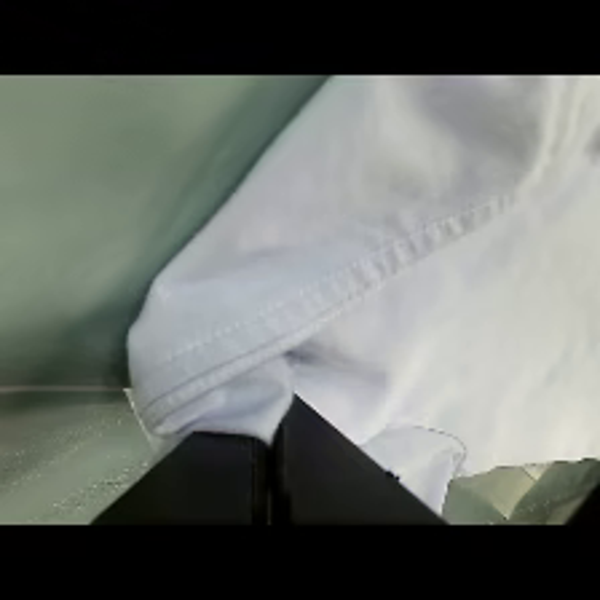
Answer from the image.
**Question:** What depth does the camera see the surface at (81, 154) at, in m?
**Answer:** That's 0.112 metres.

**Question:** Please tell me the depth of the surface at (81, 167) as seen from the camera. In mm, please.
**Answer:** It's about 113 millimetres away.

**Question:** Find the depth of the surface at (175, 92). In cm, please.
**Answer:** Roughly 11.7 centimetres from the viewpoint.

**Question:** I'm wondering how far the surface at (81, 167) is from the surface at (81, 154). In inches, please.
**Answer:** 0.1 inches

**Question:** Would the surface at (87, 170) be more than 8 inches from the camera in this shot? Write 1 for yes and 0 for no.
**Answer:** 0

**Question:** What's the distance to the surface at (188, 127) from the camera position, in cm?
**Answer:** 12.2 centimetres from the camera.

